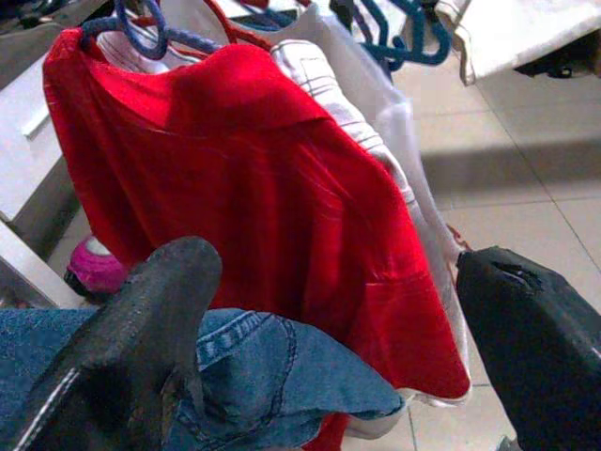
- From where the camera sits, does the point at x=419, y=221 lie nearer than the point at x=164, y=347? Answer yes or no.
- No
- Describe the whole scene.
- Several pieces of clothing hang on hangers above a light tiled floor, with a bright red garment at the front and white ones behind it. Two dark gripper fingers reach in from the lower left and the right, and a piece of blue denim lies across the lower left. A round pink object sits in the background on the left.
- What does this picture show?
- It shows a gripper's dark fingers near a red garment on a hanger, with other clothes and some blue denim around it.
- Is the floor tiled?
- Yes, it is tiled.
